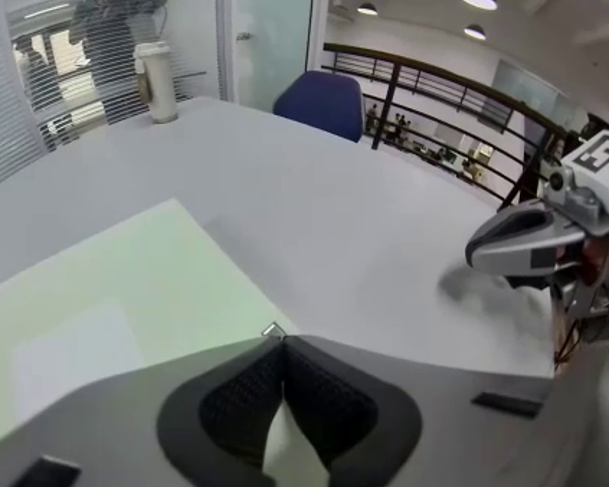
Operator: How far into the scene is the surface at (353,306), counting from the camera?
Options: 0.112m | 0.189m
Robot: 0.189m
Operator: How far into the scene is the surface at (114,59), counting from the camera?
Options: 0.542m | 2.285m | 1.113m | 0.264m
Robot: 0.542m
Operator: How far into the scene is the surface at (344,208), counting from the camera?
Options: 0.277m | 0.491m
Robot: 0.277m
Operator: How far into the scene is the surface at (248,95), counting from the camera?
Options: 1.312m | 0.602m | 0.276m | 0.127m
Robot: 1.312m
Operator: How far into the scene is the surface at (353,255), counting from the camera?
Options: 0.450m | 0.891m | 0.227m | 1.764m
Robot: 0.227m
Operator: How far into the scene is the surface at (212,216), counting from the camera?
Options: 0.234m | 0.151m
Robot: 0.234m
